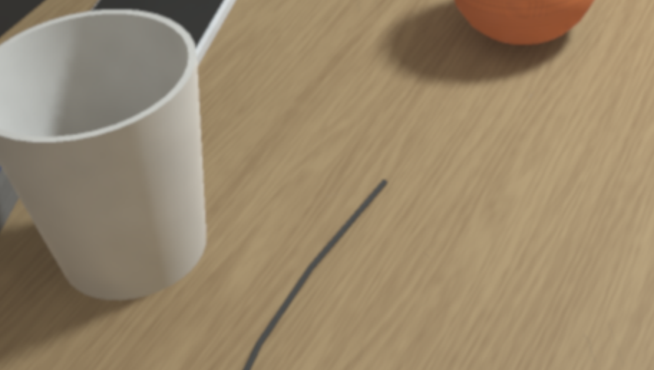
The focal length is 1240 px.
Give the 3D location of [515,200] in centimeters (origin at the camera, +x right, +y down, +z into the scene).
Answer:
(8.4, 0.7, 54.9)

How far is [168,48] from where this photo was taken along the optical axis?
20.53 inches

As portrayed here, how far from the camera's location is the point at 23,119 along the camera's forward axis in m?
0.53

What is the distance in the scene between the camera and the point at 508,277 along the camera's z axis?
513 millimetres

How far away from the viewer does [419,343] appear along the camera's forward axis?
0.49 m

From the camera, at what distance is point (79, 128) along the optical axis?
1.807 feet

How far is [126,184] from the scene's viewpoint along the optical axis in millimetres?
483

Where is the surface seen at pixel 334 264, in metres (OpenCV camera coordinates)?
(0.003, 0.034, 0.532)

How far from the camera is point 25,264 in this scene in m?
0.56

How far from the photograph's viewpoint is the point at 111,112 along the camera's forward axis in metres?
0.55

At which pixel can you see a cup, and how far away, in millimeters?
(109, 178), 478 millimeters
